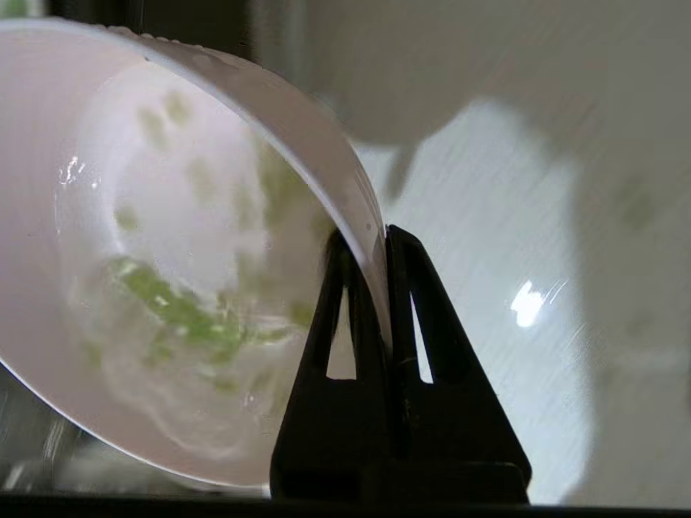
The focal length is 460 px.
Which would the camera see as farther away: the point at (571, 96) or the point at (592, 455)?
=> point at (592, 455)
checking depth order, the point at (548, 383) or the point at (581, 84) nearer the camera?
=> point at (581, 84)
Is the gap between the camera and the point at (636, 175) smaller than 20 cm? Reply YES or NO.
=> NO
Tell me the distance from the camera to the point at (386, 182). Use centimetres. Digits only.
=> 30.6
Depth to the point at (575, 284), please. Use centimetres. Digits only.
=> 29.2
